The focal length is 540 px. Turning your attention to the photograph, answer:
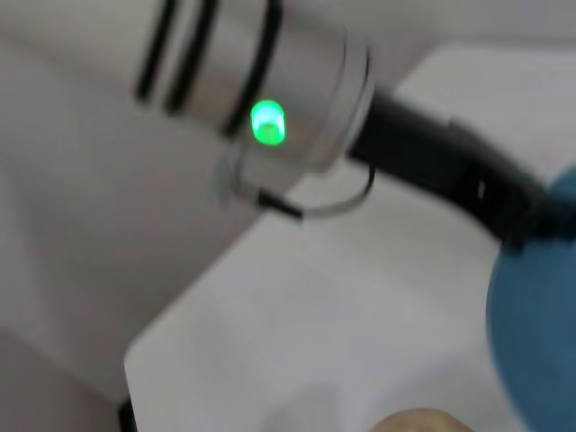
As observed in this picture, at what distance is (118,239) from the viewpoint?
41.77 inches

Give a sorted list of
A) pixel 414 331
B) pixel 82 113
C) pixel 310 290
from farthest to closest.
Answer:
pixel 82 113 > pixel 310 290 > pixel 414 331

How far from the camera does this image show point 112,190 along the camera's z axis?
1001 millimetres

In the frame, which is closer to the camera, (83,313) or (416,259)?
(416,259)

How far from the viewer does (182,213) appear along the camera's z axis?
1.054 m

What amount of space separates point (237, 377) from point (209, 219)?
0.574 m

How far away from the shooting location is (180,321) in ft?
2.216

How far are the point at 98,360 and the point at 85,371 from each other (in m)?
0.040

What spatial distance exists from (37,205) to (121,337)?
36.6 centimetres

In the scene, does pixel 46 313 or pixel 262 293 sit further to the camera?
pixel 46 313

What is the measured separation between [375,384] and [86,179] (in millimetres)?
720

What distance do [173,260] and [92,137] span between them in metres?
0.298

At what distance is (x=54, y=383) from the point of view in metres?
1.177

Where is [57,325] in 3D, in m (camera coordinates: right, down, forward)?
(-0.484, 0.221, 1.123)

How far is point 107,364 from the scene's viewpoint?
1.226 m

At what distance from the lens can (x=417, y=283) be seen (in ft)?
1.565

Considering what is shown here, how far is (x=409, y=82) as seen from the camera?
2.438 ft

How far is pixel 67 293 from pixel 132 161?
1.055ft

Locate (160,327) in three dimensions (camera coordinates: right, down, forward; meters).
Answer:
(-0.169, 0.139, 0.692)

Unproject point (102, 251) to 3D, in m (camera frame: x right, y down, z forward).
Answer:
(-0.373, 0.067, 1.066)

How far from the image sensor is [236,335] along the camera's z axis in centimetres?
58.5

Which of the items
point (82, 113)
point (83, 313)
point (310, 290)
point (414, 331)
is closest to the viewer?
point (414, 331)

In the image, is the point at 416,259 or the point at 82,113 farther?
the point at 82,113
